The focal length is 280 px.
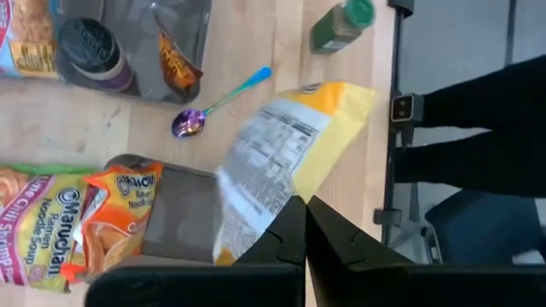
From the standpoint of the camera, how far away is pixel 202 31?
38.4cm

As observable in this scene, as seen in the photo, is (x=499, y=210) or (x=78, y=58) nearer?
(x=78, y=58)

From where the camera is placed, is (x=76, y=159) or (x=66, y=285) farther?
(x=76, y=159)

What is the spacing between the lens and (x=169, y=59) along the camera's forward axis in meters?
0.287

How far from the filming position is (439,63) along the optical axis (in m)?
1.720

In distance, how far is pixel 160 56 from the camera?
29.9 centimetres

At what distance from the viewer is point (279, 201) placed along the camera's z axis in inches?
4.45

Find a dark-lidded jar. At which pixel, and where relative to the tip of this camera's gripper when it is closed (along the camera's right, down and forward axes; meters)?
(94, 51), offset (-0.171, -0.112, 0.134)

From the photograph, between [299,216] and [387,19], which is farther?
[387,19]

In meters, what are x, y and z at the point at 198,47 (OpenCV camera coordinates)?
(-0.107, -0.152, 0.383)

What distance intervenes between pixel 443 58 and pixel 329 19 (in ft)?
5.688

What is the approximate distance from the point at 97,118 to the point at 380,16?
47.9 centimetres

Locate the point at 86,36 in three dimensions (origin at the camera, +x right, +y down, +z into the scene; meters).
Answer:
(-0.165, -0.105, 0.240)

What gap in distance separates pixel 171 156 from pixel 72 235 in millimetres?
140

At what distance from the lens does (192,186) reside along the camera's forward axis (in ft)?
1.246

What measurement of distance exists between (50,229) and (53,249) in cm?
2.1

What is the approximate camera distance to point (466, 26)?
1795 millimetres

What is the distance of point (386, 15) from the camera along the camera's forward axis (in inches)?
19.38

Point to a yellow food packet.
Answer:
[286, 146]
